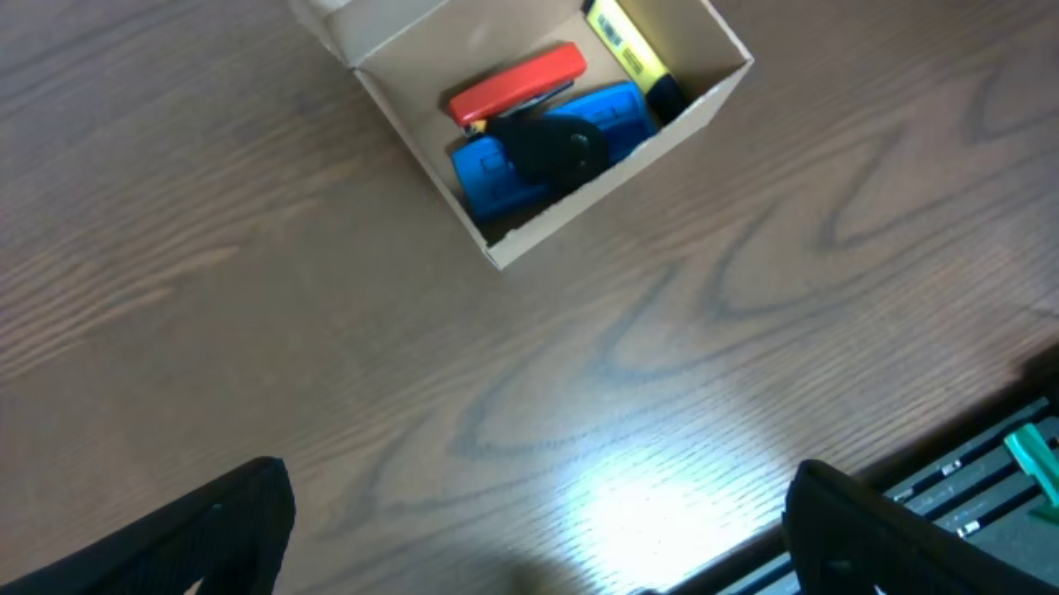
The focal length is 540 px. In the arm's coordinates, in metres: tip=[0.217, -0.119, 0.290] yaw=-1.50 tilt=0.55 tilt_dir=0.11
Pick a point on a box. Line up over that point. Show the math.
Box: pixel (421, 47)
Spot straight below the gripper: (540, 382)
Offset right in the image ~ -0.078 m
Offset up in the image ~ 0.216 m
Image right, in the arm's axes = (cos(yaw), sin(yaw)) = (cos(-1.50), sin(-1.50)) = (0.071, -0.997)
Image up, in the arm's axes = (-sin(yaw), cos(yaw)) = (0.997, 0.071)
Move = offset right * image right + offset up * image up = -0.078 * (0.071, -0.997) + 0.216 * (0.997, 0.071) = (0.210, 0.093) m
Goal = tip + move = (0.217, -0.119) + (0.210, 0.093) = (0.427, -0.026) m
Length of the move = sqrt(0.210**2 + 0.093**2) = 0.230 m
Lined up before moving (within 0.02 m)? 0.230 >= 0.02, so no
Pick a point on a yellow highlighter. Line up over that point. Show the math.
Yellow highlighter: pixel (626, 55)
Spot straight below the gripper: (540, 382)
Offset right in the image ~ 0.061 m
Offset up in the image ~ 0.240 m
Image right, in the arm's axes = (cos(yaw), sin(yaw)) = (cos(-1.50), sin(-1.50)) = (0.071, -0.997)
Image up, in the arm's axes = (-sin(yaw), cos(yaw)) = (0.997, 0.071)
Move = offset right * image right + offset up * image up = 0.061 * (0.071, -0.997) + 0.240 * (0.997, 0.071) = (0.244, -0.044) m
Goal = tip + move = (0.217, -0.119) + (0.244, -0.044) = (0.461, -0.163) m
Length of the move = sqrt(0.244**2 + (-0.044)**2) = 0.248 m
Lined up before moving (within 0.02 m)? 0.248 >= 0.02, so no
